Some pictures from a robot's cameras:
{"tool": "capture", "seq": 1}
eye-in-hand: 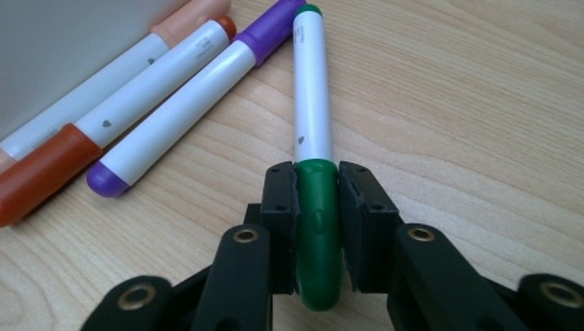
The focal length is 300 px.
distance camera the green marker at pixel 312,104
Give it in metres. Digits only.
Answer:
0.109
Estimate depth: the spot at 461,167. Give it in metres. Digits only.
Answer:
0.125
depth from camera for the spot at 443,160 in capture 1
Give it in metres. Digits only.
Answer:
0.127
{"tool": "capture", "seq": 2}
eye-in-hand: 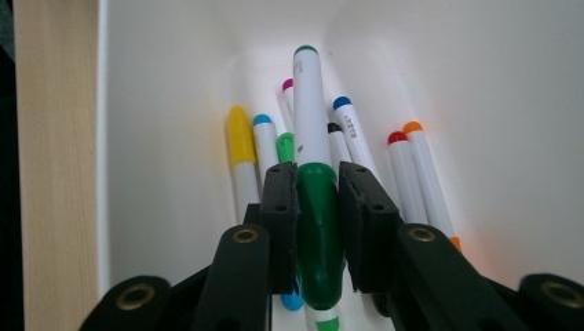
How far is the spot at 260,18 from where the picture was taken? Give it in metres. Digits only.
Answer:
0.228
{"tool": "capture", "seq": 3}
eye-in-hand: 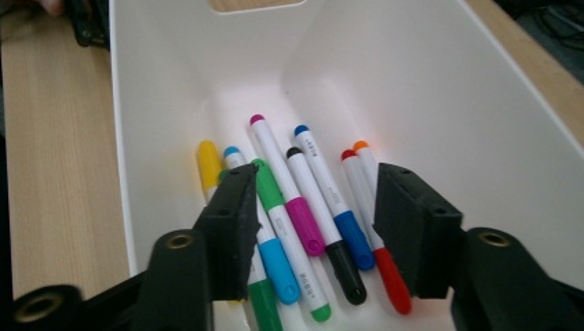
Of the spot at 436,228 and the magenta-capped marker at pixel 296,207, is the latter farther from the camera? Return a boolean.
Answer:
True
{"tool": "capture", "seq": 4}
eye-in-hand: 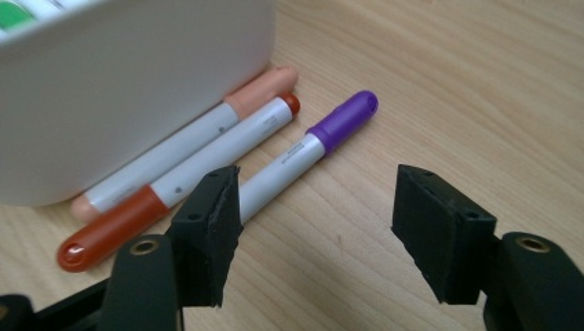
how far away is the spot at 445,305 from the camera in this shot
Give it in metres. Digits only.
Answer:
0.133
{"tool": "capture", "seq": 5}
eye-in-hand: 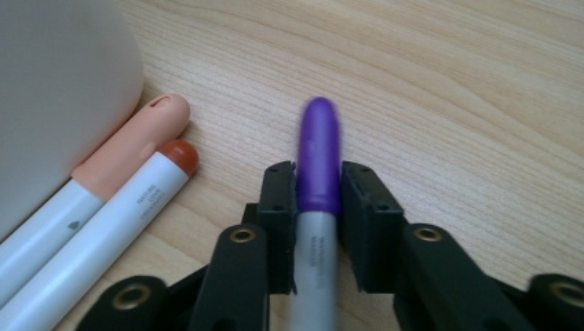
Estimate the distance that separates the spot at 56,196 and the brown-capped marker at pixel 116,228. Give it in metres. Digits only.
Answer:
0.024
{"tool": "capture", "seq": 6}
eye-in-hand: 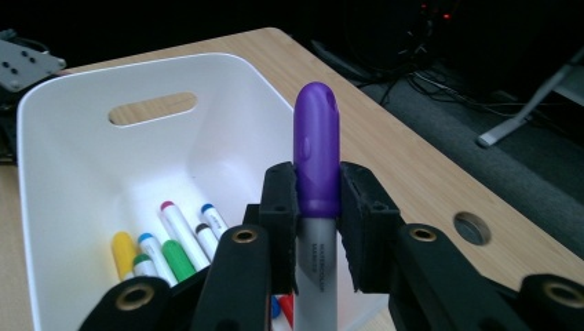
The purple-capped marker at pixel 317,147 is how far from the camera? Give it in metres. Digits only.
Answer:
0.105
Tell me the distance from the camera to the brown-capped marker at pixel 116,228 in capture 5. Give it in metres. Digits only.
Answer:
0.097
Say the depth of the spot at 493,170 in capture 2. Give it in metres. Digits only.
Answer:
0.187
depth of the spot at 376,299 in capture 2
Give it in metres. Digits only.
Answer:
0.194
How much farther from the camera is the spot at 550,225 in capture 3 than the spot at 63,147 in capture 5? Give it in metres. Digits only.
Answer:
0.048
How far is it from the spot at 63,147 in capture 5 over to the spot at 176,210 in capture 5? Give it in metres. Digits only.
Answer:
0.041
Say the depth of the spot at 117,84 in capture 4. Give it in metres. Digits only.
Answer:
0.111
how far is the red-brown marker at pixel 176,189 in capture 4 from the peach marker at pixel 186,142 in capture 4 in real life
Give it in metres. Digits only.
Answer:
0.025
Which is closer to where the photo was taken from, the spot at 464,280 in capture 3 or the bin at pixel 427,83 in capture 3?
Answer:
spot at 464,280 in capture 3
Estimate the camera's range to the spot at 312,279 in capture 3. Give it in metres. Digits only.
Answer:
0.219
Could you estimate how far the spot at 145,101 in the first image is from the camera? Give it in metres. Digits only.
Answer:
0.131
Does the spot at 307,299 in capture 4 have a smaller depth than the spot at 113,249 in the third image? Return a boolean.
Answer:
True
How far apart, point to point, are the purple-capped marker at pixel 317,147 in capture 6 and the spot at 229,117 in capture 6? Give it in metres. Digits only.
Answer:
0.244
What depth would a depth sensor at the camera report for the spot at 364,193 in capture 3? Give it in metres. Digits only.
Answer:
0.249
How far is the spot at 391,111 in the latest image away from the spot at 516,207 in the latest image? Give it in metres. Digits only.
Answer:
0.735
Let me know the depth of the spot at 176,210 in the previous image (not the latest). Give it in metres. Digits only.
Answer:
0.113
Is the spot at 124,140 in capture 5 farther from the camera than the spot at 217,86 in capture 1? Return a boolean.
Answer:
False
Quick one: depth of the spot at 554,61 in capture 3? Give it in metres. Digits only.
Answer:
0.372
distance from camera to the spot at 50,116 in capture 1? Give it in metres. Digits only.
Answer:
0.124
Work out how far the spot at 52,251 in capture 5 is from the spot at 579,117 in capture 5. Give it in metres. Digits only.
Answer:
0.209
